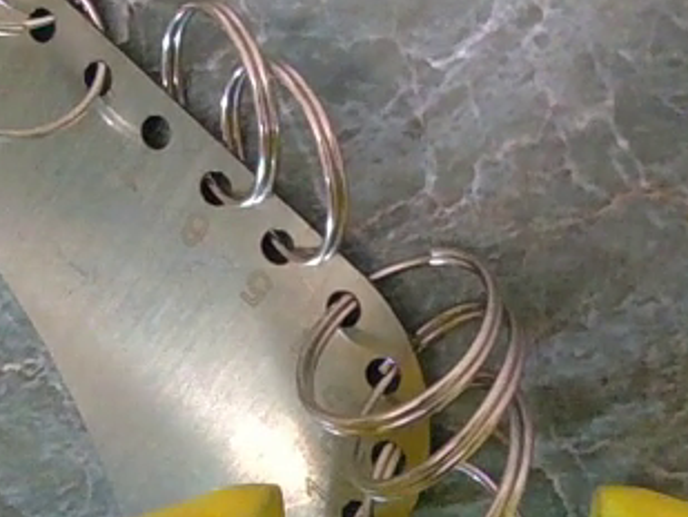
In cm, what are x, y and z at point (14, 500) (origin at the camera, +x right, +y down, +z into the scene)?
(-4.4, 3.2, 12.4)

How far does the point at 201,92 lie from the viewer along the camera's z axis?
0.103m

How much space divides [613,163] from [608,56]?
1.1 centimetres

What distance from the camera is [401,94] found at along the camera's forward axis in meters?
0.094

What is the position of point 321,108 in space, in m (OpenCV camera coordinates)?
(-0.002, -0.017, 0.098)

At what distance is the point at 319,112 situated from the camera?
0.320 ft

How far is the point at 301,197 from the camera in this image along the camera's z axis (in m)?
0.101

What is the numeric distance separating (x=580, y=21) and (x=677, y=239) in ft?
0.080

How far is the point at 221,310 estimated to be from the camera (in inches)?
4.20

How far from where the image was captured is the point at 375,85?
3.73 inches

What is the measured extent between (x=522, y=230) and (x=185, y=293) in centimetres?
4.2

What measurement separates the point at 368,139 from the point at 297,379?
0.030m

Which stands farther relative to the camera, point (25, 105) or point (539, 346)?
point (25, 105)

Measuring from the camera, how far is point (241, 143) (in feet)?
0.336

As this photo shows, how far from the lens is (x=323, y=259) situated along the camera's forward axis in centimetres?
10.0

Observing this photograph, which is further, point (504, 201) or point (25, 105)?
point (25, 105)

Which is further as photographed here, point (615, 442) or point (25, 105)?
point (25, 105)

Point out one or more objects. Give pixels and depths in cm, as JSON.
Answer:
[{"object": "flat silvery plate", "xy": [139, 272], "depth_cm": 11.0}]
